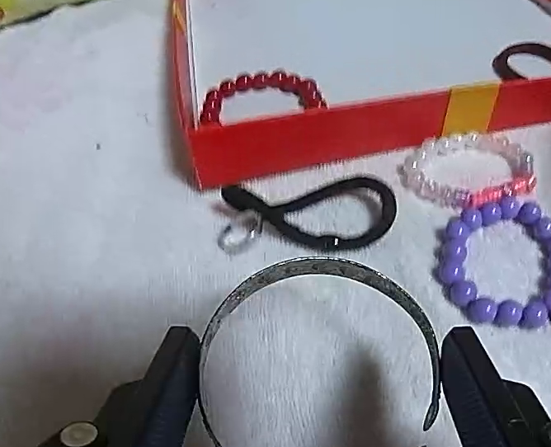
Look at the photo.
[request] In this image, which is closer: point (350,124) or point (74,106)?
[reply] The closer one is point (350,124).
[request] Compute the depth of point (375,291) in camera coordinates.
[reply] 17.7cm or so.
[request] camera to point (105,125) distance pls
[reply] I'd estimate 27.0cm.
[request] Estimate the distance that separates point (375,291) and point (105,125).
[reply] The distance is about 18.0cm.
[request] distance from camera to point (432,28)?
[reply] About 29.2cm.
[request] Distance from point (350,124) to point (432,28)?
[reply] Just about 13.6cm.
